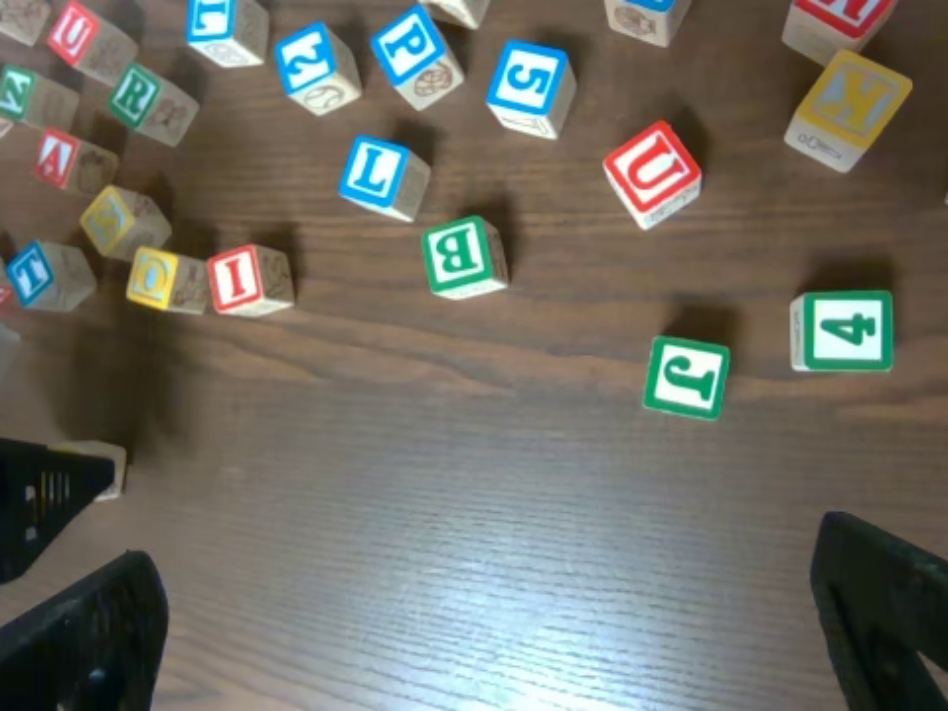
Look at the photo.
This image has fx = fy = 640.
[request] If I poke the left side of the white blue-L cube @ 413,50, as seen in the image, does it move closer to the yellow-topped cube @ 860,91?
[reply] yes
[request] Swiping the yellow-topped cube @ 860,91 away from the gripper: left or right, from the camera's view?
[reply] right
